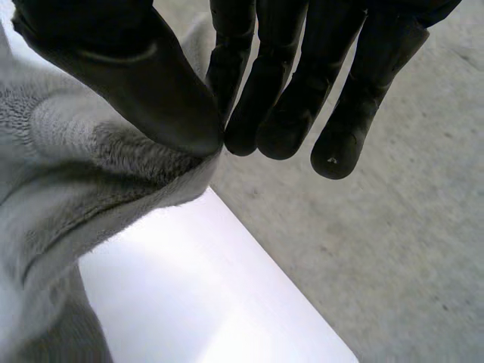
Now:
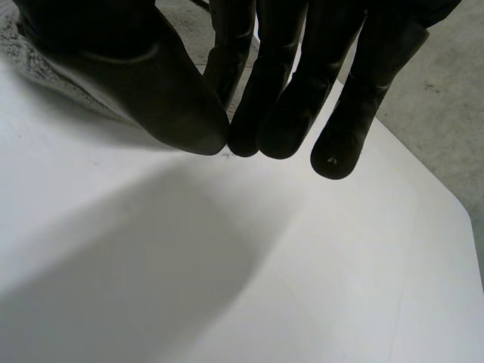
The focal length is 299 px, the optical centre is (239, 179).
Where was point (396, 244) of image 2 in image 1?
out of view
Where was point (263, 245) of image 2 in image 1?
out of view
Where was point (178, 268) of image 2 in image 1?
out of view
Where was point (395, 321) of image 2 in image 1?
out of view
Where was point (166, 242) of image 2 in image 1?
out of view
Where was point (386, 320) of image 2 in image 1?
out of view
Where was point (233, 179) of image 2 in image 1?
out of view
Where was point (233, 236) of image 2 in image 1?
out of view
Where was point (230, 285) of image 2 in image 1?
out of view
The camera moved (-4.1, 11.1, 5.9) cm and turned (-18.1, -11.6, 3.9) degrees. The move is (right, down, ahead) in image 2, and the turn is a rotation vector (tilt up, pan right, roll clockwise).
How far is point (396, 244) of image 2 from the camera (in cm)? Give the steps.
In image 1: out of view, so can't triangulate
Estimated depth ≈ 31.3 cm
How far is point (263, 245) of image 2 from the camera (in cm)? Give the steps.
In image 1: out of view, so can't triangulate
Estimated depth ≈ 20.3 cm
